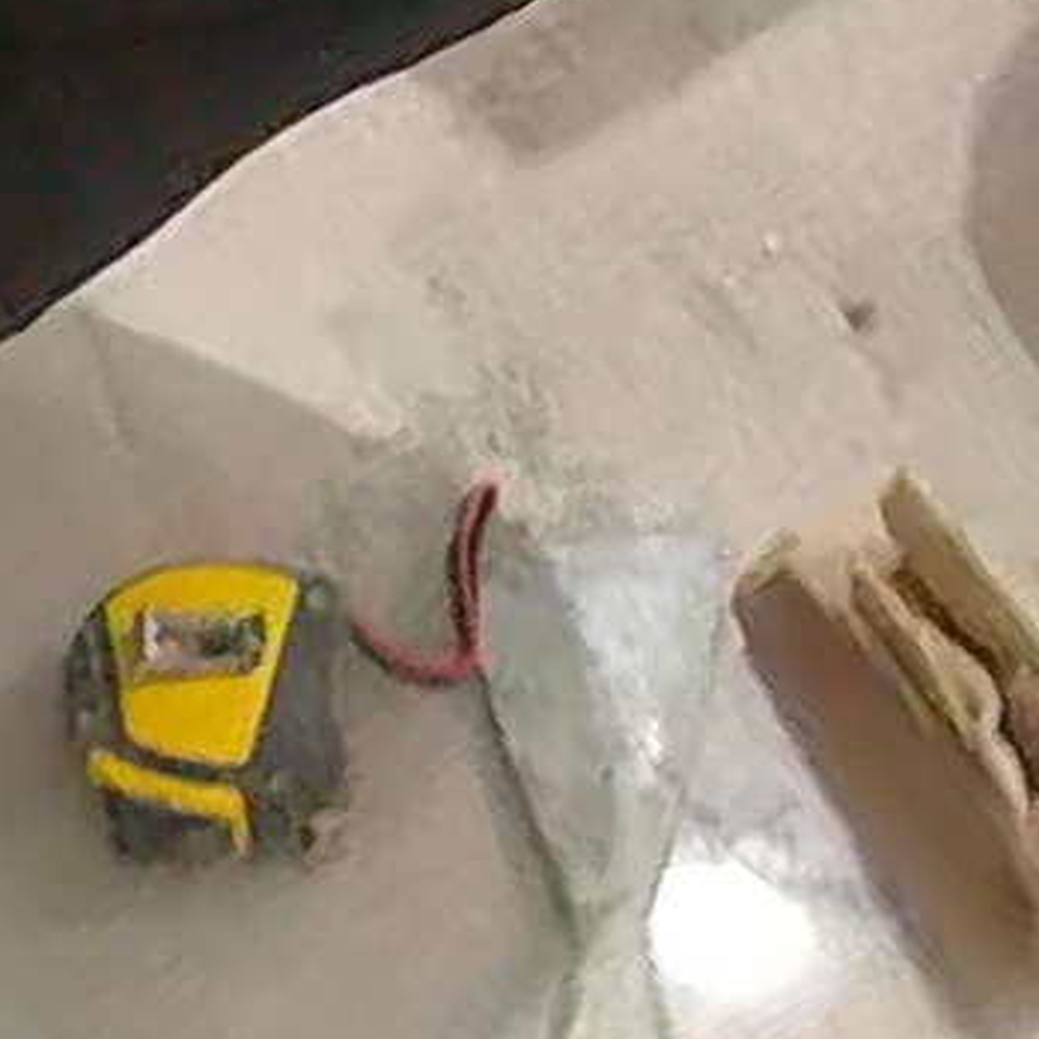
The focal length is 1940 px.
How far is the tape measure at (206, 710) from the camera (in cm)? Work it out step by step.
Edges: (206, 559), (206, 853)
True size ≈ 7.4 cm
Size in pixels = 853 - 559 = 294 px
Distance from the camera = focal length * true size / size in pixels = 1940 * 7.4 / 294 = 48.8 cm
